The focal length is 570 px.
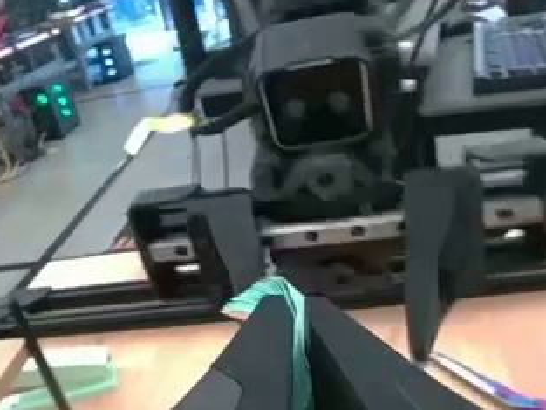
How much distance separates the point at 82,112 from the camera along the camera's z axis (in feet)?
16.869

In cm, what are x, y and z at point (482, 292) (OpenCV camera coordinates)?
(20.3, 8.5, 55.6)

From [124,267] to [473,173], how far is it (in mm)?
588

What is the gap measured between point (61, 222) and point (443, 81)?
2620 mm

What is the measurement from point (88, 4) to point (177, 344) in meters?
4.918

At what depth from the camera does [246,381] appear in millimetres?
71

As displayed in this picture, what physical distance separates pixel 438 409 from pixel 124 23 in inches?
211.62

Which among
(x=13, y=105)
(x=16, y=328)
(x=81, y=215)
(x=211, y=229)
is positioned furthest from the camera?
(x=13, y=105)

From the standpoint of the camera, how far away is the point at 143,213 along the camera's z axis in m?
0.258

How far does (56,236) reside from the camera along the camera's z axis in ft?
9.595

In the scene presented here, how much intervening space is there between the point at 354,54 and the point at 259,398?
190mm

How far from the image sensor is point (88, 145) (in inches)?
174.12

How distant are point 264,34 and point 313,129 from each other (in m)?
0.048

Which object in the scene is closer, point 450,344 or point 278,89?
point 278,89

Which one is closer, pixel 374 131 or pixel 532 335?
pixel 374 131

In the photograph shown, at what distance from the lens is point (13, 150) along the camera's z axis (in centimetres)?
432.9

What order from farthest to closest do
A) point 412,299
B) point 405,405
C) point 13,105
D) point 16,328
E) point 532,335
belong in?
point 13,105 → point 16,328 → point 532,335 → point 412,299 → point 405,405

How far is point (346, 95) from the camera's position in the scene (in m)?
0.242

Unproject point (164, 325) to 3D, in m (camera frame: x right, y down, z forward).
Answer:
(-0.119, 0.131, 0.608)

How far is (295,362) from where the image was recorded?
0.083 meters

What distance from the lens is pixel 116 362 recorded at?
0.568m

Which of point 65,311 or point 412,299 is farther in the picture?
point 65,311

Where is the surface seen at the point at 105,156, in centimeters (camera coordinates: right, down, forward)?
(-122.5, -35.5, 408.5)
